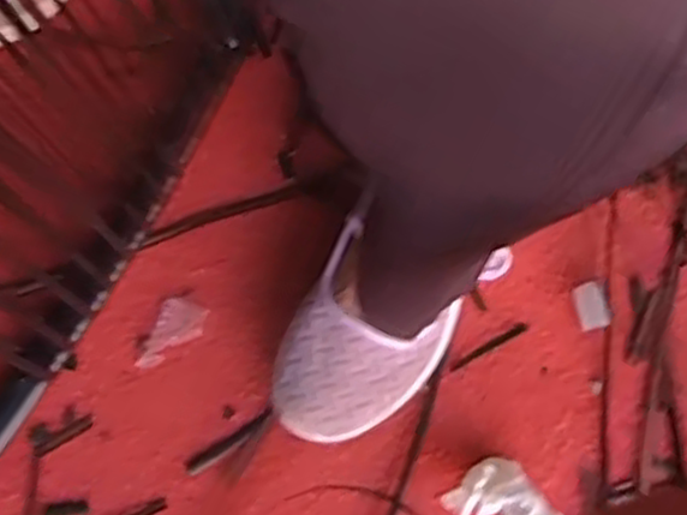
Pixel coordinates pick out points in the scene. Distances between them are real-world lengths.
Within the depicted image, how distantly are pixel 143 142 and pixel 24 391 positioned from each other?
19.8 centimetres

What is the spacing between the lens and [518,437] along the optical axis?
24.54 inches

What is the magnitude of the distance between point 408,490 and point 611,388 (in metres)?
0.16

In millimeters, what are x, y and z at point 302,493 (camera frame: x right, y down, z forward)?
(-29, 163, 613)

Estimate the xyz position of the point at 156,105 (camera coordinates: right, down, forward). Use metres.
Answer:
(-0.140, -0.115, 0.663)

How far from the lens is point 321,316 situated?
1.919 ft

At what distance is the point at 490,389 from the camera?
0.63 m

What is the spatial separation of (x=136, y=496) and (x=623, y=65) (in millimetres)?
513

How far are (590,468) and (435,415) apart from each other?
0.11m

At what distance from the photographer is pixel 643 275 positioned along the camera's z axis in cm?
64.8

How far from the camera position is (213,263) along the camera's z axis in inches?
25.55

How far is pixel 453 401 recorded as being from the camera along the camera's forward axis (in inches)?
24.61

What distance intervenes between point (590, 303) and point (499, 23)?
471 mm

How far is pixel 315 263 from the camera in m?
0.64

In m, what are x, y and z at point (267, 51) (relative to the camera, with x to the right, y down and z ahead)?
(-0.059, -0.160, 0.686)

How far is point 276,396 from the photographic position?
60.0 cm

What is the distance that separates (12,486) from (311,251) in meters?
0.27

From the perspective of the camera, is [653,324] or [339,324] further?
[653,324]

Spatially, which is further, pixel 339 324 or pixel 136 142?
pixel 136 142

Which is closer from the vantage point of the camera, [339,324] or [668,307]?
[339,324]

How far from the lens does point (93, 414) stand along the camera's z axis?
0.63 meters
